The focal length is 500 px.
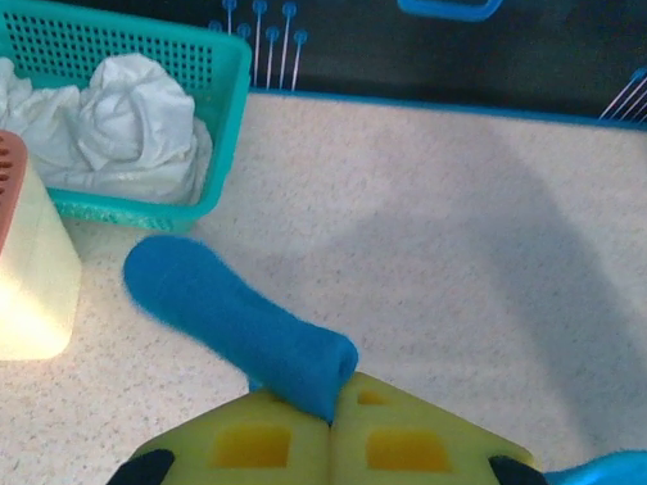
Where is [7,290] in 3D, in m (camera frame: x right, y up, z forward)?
(-0.233, -0.035, 0.366)

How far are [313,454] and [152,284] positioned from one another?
0.04 m

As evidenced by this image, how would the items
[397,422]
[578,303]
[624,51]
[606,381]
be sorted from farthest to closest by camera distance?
[624,51] > [578,303] > [606,381] > [397,422]

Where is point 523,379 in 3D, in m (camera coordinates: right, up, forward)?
(0.223, -0.152, 0.564)

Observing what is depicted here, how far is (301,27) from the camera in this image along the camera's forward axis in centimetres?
63.0

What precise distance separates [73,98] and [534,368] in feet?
2.11

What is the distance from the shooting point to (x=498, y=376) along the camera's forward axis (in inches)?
22.09

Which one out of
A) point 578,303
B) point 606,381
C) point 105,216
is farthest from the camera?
point 578,303

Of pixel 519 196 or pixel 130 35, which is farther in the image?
pixel 519 196

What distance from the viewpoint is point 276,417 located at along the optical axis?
0.07 m

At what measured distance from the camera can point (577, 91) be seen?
2.446ft

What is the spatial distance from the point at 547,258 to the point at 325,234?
0.29 m

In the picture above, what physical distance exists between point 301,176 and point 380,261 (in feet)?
0.49

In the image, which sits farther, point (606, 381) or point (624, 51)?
point (624, 51)

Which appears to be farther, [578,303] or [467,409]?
[578,303]

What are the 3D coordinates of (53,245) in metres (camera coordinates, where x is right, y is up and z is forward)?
(-0.243, -0.003, 0.447)

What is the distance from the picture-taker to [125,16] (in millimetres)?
585

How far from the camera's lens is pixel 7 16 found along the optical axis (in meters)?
0.58

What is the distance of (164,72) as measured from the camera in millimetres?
618

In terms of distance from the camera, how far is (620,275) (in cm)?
64.9

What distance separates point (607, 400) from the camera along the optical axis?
1.864 ft

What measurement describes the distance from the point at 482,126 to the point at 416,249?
0.25 metres

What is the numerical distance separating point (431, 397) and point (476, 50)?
457mm
